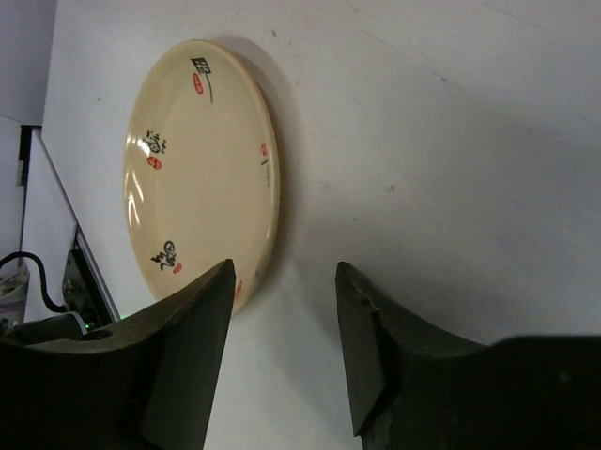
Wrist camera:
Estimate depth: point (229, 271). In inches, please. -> About 5.4in.
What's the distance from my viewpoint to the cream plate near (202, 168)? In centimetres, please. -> Approximately 20.9cm.
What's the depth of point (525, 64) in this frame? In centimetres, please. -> Roughly 10.2cm from the viewpoint.
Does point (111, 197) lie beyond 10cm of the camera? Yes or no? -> yes
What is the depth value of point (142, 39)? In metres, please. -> I'd say 0.258m.
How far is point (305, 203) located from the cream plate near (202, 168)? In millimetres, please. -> approx 78mm
